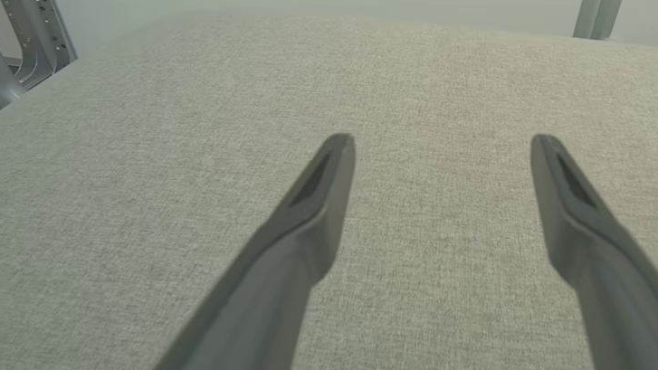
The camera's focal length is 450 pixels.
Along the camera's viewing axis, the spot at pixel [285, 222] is eight centimetres out.
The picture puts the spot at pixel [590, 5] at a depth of sixty-two centimetres.
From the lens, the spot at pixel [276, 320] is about seven centimetres away.
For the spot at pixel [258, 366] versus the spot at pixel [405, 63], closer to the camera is the spot at pixel [258, 366].
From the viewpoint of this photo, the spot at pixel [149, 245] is twenty-four centimetres away.
